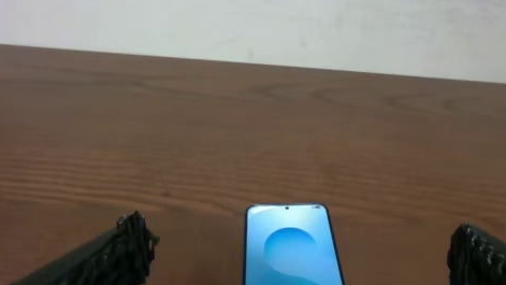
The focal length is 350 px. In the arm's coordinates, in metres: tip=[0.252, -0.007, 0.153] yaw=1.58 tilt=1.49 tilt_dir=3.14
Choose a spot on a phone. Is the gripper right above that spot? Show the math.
Phone: pixel (293, 284)
Where the gripper would land: below the picture
Error right in the picture ≈ 0.011 m
Error up in the picture ≈ 0.092 m
Picture right, in the arm's axes = (cos(yaw), sin(yaw)) = (cos(1.58), sin(1.58)) = (-0.009, 1.000)
Picture up, in the arm's axes = (-sin(yaw), cos(yaw)) = (-1.000, -0.009)
Move = error right × picture right + error up × picture up = 0.011 × (-0.009, 1.000) + 0.092 × (-1.000, -0.009) = (-0.092, 0.010) m
Goal = tip + move = (0.252, -0.007) + (-0.092, 0.010) = (0.160, 0.003) m
Distance to move = √((-0.092)² + 0.010²) = 0.093 m
Lined up (within 0.02 m)? 0.093 ≥ 0.02, so no
